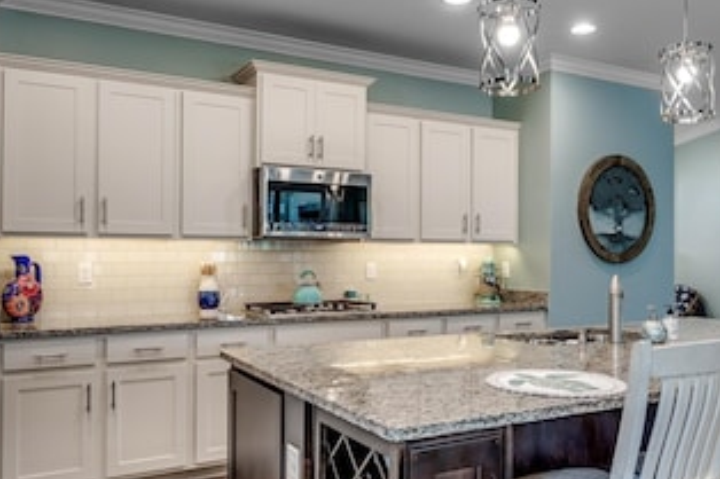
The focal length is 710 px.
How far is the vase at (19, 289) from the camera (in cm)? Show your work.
Opposite edges: (30, 256), (13, 323)
True size ≈ 35.9 cm
Size in pixels = √((30 - 13)² + (323 - 256)²) = 69 px
Distance from the camera = focal length · true size / size in pixels = 710 · 35.9 / 69 = 369.4 cm
